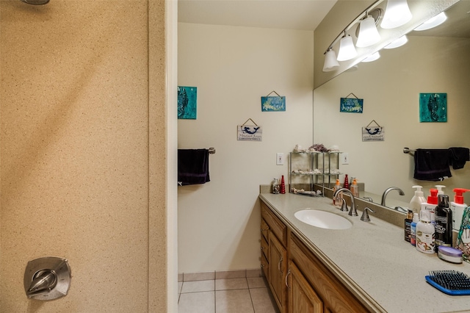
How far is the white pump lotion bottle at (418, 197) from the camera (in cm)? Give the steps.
Opposite edges: (420, 185), (416, 213)
True size ≈ 14.0 cm
Size in the image = √((420 - 416)² + (213 - 185)²) = 28 px
Focal length ≈ 190 px
Distance = focal length × true size / size in the image = 190 × 14.0 / 28 = 95.0 cm
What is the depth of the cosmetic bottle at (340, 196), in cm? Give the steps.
Opposite edges: (338, 178), (337, 206)
True size ≈ 21.7 cm
Size in the image = √((338 - 337)² + (206 - 178)²) = 28 px
Distance = focal length × true size / size in the image = 190 × 21.7 / 28 = 147.2 cm
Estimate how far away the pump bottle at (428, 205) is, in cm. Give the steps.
Opposite edges: (436, 188), (431, 221)
True size ≈ 14.8 cm
Size in the image = √((436 - 431)² + (221 - 188)²) = 33 px
Distance = focal length × true size / size in the image = 190 × 14.8 / 33 = 85.2 cm
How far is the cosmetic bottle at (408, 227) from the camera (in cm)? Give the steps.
Opposite edges: (409, 209), (405, 241)
True size ≈ 15.2 cm
Size in the image = √((409 - 405)² + (241 - 209)²) = 32 px
Distance = focal length × true size / size in the image = 190 × 15.2 / 32 = 90.2 cm
